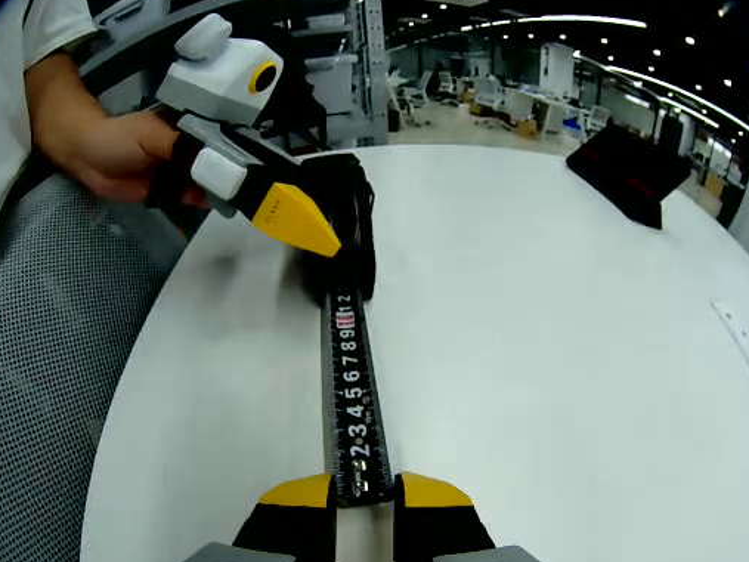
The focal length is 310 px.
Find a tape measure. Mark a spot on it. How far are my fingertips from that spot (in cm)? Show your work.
Where the fingertips would meet: at (375, 460), depth ≈ 12.5 cm
Tape measure: at (350, 394), depth ≈ 14.1 cm
Forward = object depth - fingertip depth = 14.1 - 12.5 = 1.6 cm
Right of the fingertips ≈ -1.1 cm
Down from the fingertips ≈ -2.7 cm
Total distance = √(forward² + right² + down²) = √(1.6² + (-1.1)² + (-2.7)²) = 3.3 cm
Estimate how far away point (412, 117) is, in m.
3.552
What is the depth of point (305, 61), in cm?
80.5
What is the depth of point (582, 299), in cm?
20.0
